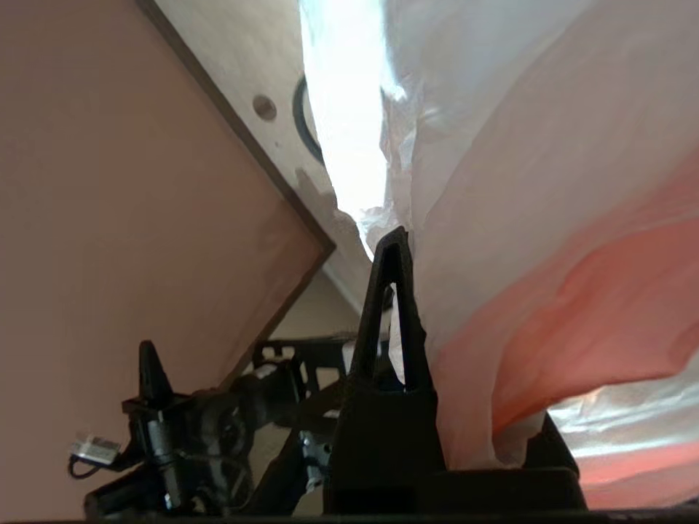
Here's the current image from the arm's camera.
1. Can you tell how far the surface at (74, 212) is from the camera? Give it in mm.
approximately 813 mm
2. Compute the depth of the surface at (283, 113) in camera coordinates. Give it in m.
approximately 1.025 m
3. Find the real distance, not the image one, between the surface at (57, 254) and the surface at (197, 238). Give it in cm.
approximately 24.5 cm
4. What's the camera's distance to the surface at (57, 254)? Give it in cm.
approximately 78.6 cm
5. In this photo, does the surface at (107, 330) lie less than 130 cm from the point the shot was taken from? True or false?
true
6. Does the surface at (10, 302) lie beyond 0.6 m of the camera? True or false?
true
